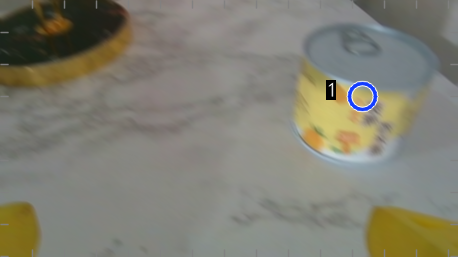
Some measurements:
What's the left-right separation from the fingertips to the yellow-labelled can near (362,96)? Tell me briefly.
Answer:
9 cm to the right, roughly.
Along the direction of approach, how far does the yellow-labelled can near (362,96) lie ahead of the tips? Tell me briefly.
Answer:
Close to 9 cm.
